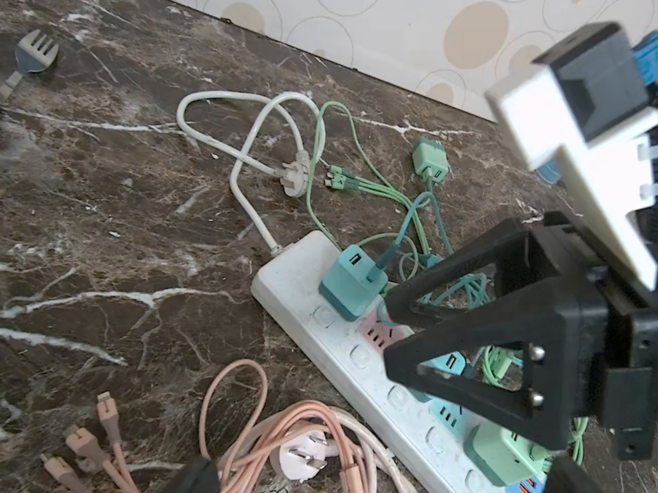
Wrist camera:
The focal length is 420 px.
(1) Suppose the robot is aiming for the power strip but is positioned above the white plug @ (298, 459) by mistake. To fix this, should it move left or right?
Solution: Right.
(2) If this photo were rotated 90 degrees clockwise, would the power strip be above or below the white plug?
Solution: Below.
